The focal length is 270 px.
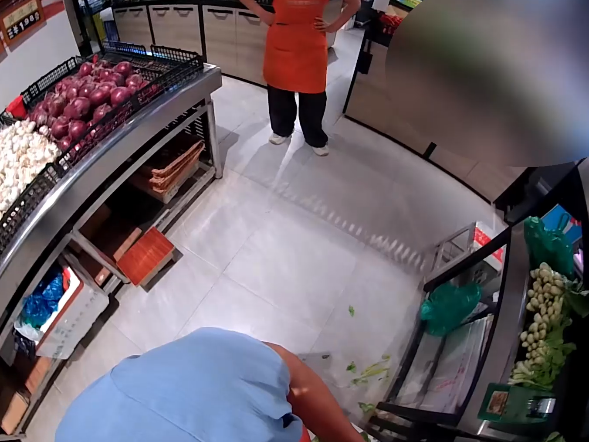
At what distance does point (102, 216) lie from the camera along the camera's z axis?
1.146 metres

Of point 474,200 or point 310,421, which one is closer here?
point 310,421

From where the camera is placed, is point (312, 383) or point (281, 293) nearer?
point (312, 383)

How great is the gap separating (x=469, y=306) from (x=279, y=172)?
1.450 meters

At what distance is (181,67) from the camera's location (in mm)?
897

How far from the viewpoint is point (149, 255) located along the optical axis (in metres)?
1.138

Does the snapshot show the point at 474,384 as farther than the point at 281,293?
No

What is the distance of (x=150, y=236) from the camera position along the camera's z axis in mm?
1208

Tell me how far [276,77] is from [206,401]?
168.3 centimetres

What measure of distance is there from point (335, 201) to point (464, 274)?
104.8 cm

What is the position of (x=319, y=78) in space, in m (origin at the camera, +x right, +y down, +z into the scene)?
(0.167, -0.850, 1.435)

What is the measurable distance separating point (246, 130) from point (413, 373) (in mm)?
1953

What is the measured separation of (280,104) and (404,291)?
4.706 feet

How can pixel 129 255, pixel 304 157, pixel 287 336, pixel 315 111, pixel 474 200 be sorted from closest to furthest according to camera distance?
pixel 129 255, pixel 287 336, pixel 315 111, pixel 304 157, pixel 474 200

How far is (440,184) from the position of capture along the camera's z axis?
2.086m

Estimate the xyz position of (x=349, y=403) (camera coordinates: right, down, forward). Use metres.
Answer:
(0.312, 0.954, 1.151)

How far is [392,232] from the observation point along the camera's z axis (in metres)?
1.685

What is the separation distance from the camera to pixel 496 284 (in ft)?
3.923

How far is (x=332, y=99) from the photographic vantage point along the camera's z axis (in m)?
2.212

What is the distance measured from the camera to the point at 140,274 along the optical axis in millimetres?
1076

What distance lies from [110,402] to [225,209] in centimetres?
145.8

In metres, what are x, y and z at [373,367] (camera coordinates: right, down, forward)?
(0.440, 0.773, 1.229)

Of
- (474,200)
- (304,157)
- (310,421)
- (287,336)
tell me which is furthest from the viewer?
(474,200)
